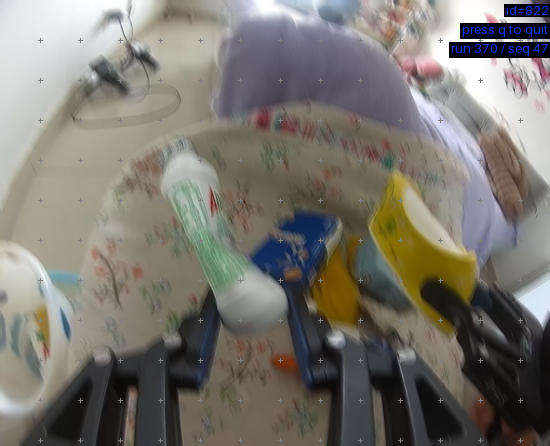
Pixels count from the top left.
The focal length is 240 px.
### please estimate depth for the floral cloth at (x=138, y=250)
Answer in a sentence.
The floral cloth at (x=138, y=250) is at a depth of 19.9 cm.

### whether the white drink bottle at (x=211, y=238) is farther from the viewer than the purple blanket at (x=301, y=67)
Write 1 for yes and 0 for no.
0

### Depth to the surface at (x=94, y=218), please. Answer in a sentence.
The camera is separated from the surface at (x=94, y=218) by 49.4 cm.

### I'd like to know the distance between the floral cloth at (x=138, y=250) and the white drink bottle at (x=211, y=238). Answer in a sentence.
The distance of the floral cloth at (x=138, y=250) from the white drink bottle at (x=211, y=238) is about 12.8 cm.

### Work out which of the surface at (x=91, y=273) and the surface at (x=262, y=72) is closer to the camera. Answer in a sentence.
Of the surface at (x=91, y=273) and the surface at (x=262, y=72), nearest the camera position is the surface at (x=91, y=273).

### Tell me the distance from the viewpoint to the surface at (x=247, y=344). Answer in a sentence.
In this image, the depth of the surface at (x=247, y=344) is roughly 19.9 cm.

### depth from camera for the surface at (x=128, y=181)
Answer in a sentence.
The distance between the lens and the surface at (x=128, y=181) is 22.8 cm.

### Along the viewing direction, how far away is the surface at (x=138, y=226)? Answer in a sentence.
Seen from the camera, the surface at (x=138, y=226) lies at a depth of 21.1 cm.

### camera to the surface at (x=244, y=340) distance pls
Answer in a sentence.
The depth of the surface at (x=244, y=340) is 20.0 cm.

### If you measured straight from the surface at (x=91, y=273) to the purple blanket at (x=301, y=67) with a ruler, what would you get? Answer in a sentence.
A string stretched from the surface at (x=91, y=273) to the purple blanket at (x=301, y=67) would measure 28.8 cm.

